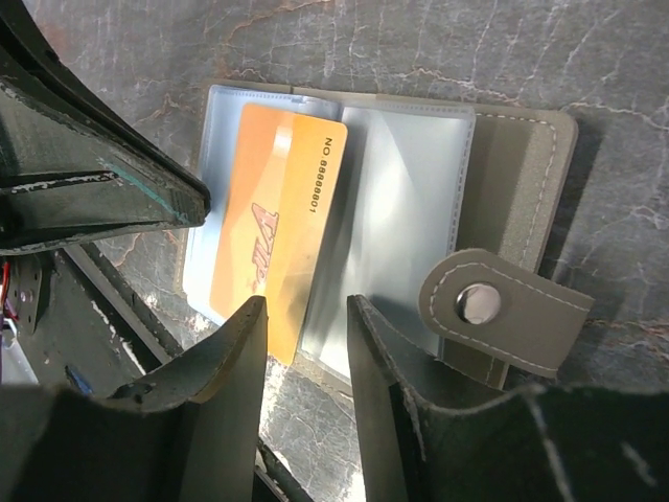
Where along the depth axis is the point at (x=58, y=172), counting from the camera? Around 16.0cm
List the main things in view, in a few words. card, open card holder, gripper jaws, grey cracked-pattern surface
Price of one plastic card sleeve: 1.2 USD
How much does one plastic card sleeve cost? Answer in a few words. 1.2 USD
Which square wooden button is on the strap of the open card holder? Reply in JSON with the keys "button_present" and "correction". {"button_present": false, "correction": "The strap has a round metal snap, not a square wooden button."}
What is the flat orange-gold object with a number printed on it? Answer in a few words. a VIP card
